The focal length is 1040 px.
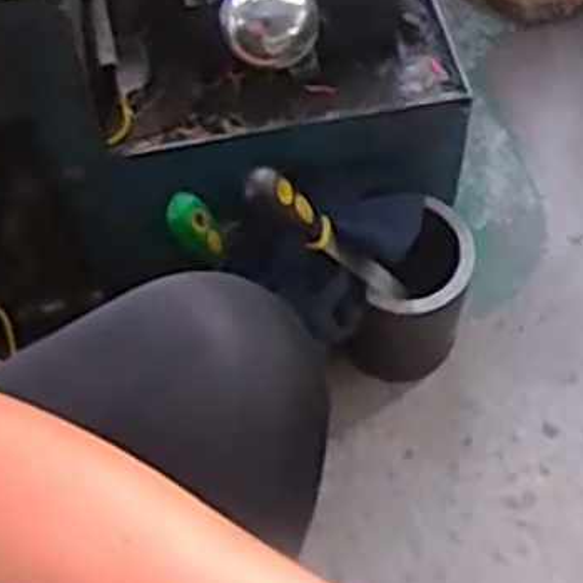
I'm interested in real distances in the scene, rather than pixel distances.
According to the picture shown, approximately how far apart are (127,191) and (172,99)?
77 mm

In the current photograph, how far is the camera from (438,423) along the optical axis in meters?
0.935

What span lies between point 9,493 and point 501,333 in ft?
2.071

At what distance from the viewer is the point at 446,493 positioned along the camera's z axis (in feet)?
3.015

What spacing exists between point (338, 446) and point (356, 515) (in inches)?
2.33

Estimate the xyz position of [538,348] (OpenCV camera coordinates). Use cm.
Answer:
(22.7, 5.1, 95.7)

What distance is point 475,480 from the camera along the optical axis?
92.0 cm

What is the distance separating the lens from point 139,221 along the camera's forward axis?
80.2cm

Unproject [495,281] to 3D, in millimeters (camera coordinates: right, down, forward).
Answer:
(193, -10, 985)

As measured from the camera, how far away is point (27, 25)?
2.037 ft

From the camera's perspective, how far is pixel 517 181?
103.9cm

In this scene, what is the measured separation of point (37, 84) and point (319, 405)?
0.952ft

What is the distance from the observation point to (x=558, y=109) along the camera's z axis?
1070 mm

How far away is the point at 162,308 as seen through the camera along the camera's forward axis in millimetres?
527

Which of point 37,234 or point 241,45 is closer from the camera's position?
point 241,45

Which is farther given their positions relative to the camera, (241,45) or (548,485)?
(548,485)

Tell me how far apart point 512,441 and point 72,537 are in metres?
0.589

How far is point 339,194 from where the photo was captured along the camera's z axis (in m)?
0.825

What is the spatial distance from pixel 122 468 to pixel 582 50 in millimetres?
837

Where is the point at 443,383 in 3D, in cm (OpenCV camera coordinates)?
(13.7, 8.1, 94.8)
